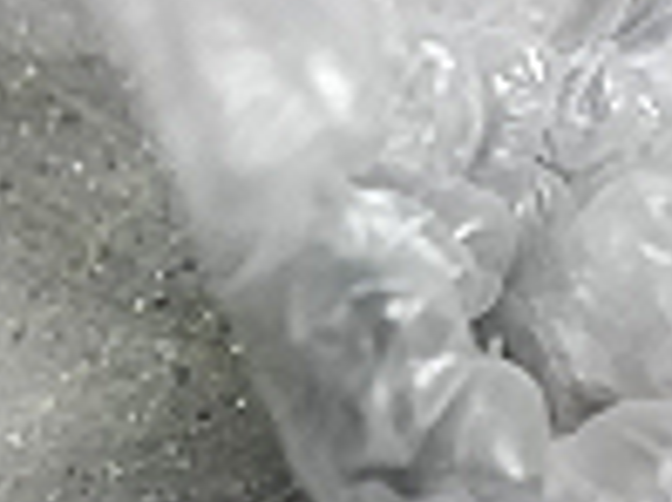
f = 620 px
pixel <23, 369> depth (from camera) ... 0.160 meters
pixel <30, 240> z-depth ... 0.157 meters
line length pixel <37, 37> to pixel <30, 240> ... 0.048 meters
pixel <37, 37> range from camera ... 0.152 meters
